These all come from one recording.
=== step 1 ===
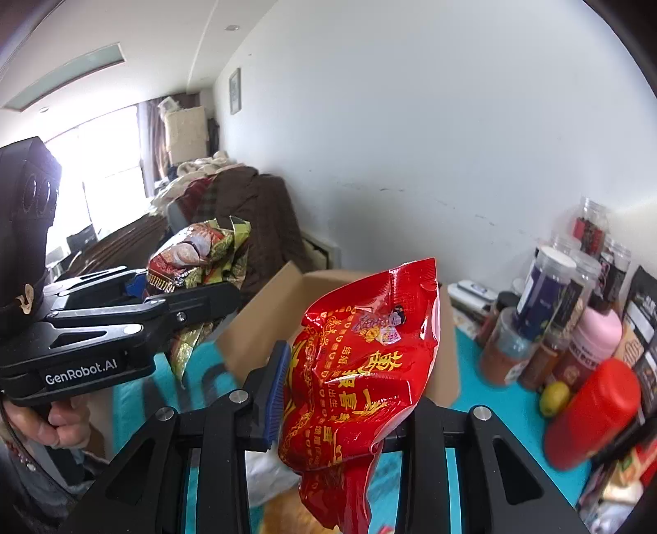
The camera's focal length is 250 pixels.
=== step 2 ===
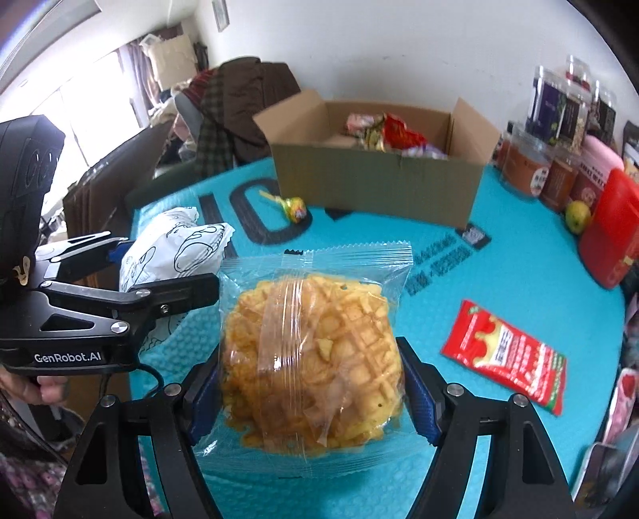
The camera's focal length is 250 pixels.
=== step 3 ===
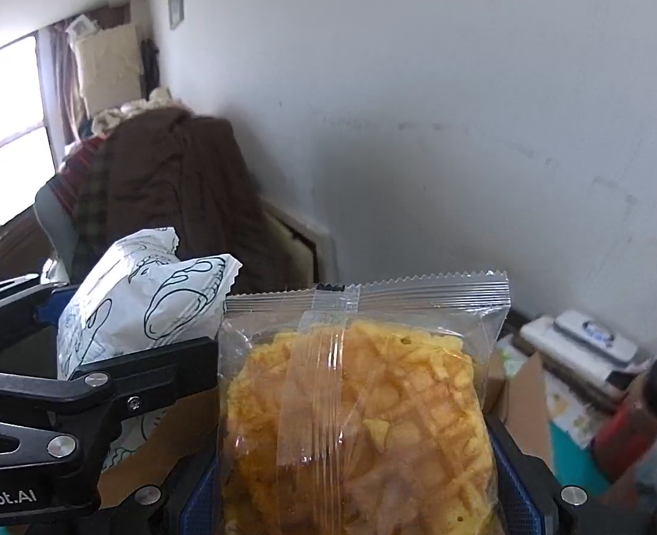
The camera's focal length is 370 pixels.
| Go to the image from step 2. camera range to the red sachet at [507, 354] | 14.3 centimetres |
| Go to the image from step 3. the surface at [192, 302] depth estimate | 10.7 centimetres |
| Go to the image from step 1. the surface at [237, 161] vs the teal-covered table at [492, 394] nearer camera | the teal-covered table at [492, 394] |
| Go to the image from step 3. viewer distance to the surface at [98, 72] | 206.7 centimetres |
